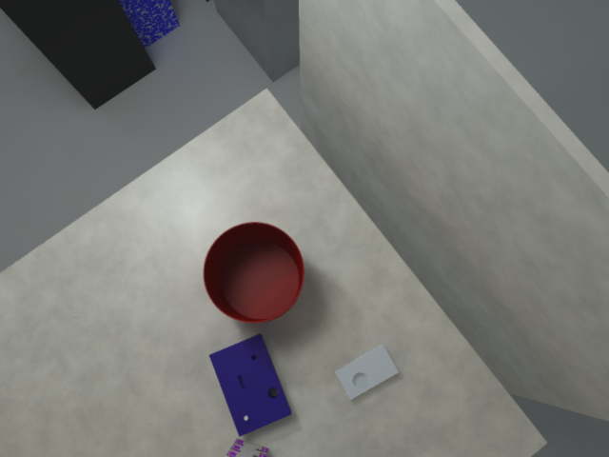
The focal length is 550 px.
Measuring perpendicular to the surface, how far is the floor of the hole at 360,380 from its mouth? 1 cm
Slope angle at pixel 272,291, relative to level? 0°
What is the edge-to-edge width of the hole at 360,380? 3 cm
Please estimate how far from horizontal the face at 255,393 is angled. 0°
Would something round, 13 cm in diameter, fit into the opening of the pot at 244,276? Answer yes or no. yes
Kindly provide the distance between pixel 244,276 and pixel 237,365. 18 cm
